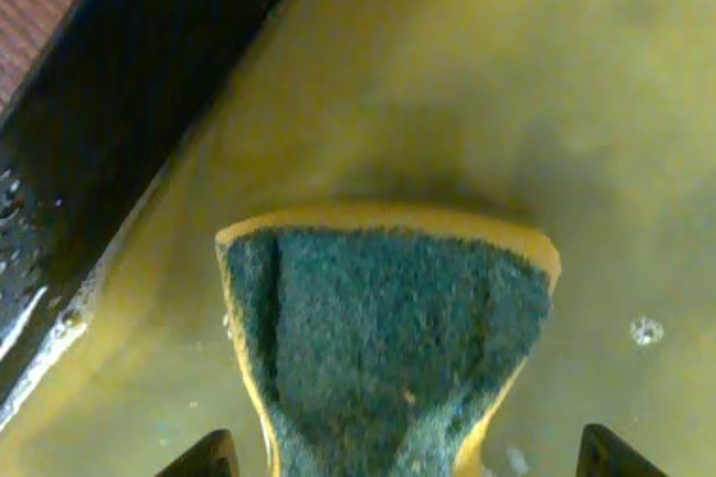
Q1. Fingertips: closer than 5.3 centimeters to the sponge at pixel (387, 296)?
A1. Yes

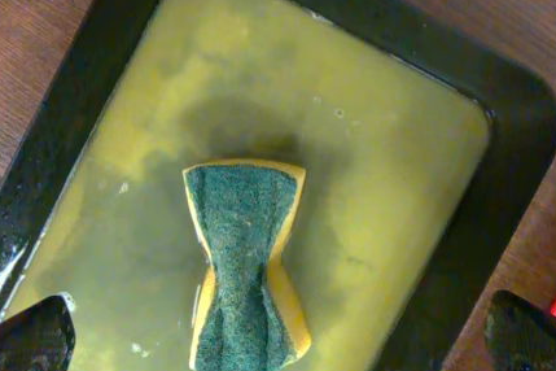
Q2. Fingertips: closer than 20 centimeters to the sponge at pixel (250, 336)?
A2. Yes

